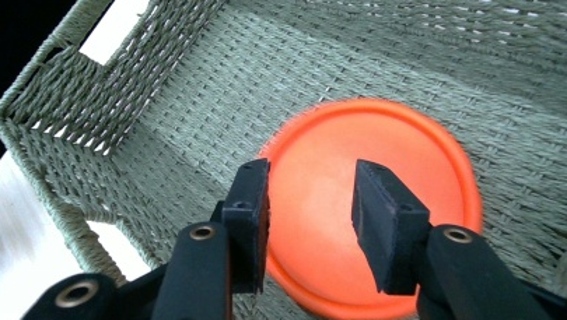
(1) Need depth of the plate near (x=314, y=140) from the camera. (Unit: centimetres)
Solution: Roughly 22.9 centimetres.
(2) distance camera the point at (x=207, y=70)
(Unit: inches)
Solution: Its depth is about 12.9 inches.
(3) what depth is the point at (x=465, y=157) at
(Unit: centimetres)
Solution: Somewhere near 18.9 centimetres.
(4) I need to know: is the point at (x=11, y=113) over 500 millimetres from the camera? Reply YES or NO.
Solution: NO
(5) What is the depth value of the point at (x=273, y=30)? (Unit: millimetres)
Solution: 309 millimetres, roughly.
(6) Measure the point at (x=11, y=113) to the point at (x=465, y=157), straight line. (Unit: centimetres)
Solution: About 35.5 centimetres, straight-line.
